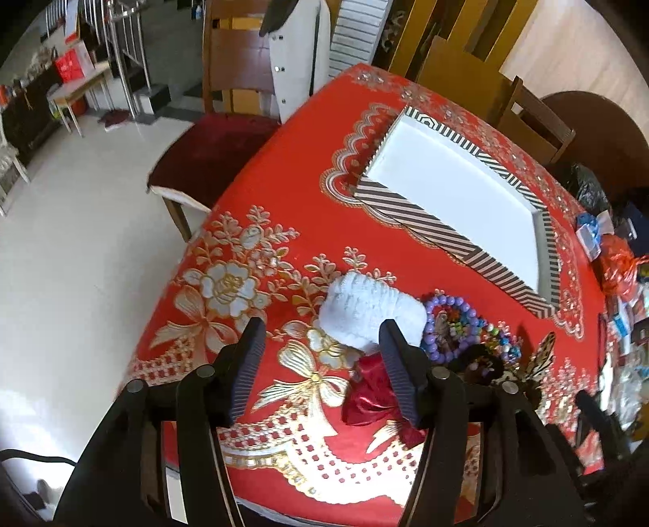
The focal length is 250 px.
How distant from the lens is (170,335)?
17.7cm

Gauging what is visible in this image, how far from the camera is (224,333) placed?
187mm

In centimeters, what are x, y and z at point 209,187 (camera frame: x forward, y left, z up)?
(61.2, 30.6, 21.1)

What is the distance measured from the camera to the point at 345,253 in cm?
23.7

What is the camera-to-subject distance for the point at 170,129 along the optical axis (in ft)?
4.224

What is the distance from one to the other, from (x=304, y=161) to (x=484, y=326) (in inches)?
10.80

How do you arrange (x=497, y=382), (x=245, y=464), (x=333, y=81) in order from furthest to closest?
1. (x=333, y=81)
2. (x=497, y=382)
3. (x=245, y=464)

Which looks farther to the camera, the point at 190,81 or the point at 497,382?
the point at 190,81

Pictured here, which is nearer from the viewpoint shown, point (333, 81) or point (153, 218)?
point (333, 81)

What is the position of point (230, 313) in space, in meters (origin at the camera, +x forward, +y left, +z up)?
(0.195, 0.075, -0.040)

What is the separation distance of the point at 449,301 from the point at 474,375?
0.082m

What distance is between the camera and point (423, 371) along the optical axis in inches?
3.02

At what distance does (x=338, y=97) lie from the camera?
0.366 metres

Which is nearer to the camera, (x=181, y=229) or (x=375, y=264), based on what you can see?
(x=375, y=264)

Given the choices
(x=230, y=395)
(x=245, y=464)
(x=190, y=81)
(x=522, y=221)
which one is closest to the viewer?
(x=230, y=395)

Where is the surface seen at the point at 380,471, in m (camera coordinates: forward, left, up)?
(0.157, -0.051, -0.178)

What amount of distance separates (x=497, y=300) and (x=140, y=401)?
33.5 centimetres

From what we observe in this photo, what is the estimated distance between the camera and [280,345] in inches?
7.55

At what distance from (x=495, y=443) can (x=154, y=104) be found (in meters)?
2.210

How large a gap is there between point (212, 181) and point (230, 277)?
53.0 centimetres

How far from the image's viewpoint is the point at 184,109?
139.9 centimetres

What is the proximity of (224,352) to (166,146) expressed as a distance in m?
1.646

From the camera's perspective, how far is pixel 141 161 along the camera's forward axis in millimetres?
1135
